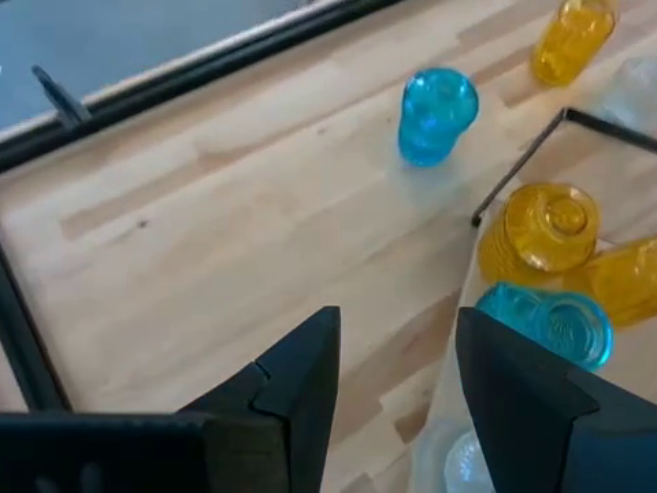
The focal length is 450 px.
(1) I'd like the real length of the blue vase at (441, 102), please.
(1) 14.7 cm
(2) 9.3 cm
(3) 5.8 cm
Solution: 2
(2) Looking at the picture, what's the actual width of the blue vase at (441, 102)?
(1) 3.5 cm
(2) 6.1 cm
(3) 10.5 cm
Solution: 2
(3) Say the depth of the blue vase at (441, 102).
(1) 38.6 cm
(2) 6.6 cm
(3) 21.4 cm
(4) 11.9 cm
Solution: 1
